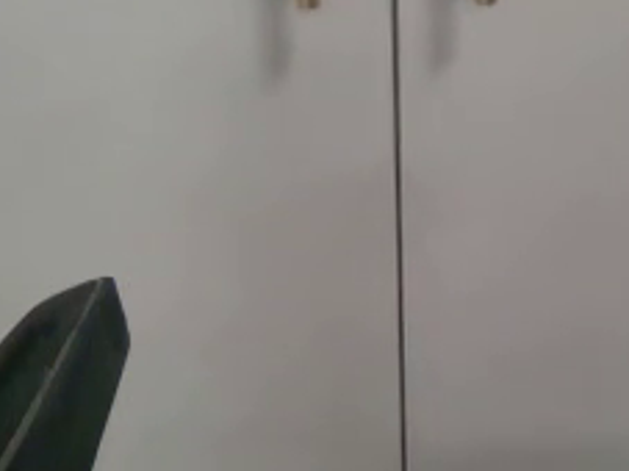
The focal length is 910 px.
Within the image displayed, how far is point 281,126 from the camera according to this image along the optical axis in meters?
0.48

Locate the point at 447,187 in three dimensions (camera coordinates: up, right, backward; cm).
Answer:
(2.6, 7.5, -50.2)

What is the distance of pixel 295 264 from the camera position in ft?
1.76

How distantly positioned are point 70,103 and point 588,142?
0.27 meters

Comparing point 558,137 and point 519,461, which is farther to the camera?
point 519,461

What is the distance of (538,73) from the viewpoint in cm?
46.1

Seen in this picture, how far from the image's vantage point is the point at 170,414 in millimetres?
613

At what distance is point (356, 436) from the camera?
0.63m

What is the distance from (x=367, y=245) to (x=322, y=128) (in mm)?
80

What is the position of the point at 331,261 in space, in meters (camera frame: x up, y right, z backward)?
(-0.016, 0.011, -0.535)

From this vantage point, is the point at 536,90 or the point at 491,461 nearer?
the point at 536,90

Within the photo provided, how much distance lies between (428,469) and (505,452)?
0.193ft

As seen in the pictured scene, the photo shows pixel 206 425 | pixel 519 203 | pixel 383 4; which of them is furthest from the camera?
pixel 206 425

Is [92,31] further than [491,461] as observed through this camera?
No

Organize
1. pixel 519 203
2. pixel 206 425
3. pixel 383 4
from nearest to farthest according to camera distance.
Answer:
1. pixel 383 4
2. pixel 519 203
3. pixel 206 425

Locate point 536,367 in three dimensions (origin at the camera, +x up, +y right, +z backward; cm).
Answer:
(-8.7, 14.9, -58.7)

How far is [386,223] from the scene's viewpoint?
0.52 m

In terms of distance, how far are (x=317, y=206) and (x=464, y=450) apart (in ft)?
0.78

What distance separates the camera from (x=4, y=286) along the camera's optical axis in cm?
54.4

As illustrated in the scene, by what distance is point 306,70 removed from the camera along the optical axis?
462 millimetres

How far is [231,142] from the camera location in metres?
0.49

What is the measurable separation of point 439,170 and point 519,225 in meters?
0.06

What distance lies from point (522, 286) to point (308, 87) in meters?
0.18
